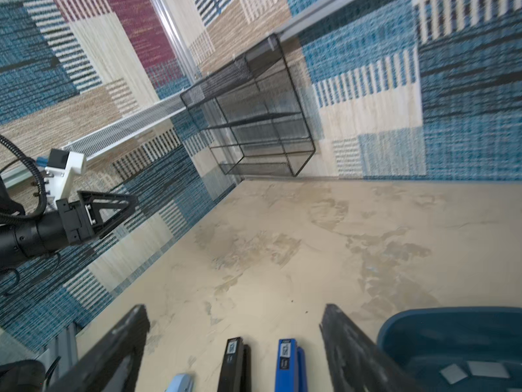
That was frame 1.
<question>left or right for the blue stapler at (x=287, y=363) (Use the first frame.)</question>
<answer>right</answer>
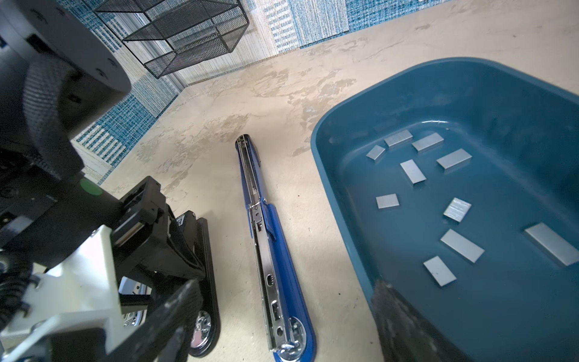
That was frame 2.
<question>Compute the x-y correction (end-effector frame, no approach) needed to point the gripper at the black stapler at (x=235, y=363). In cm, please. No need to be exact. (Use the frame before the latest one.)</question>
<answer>right: 0 centimetres, then down: 25 centimetres</answer>
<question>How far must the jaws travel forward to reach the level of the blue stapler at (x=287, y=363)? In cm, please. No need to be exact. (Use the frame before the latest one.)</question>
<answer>10 centimetres</answer>
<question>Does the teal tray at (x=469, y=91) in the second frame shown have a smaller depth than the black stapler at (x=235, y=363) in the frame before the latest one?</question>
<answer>yes</answer>
